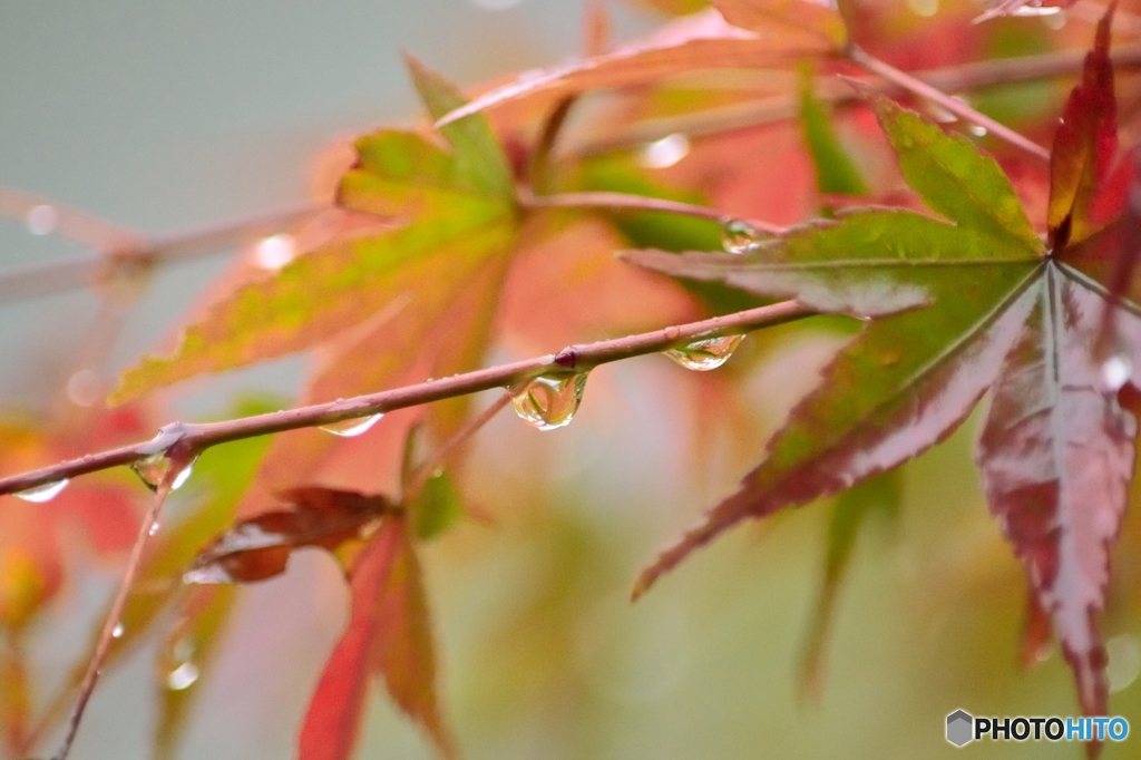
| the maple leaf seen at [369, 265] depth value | 11.1 cm |
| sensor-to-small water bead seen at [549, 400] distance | 8.9 cm |
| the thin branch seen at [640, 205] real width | 0.1 cm |
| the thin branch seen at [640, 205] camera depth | 10.5 cm |
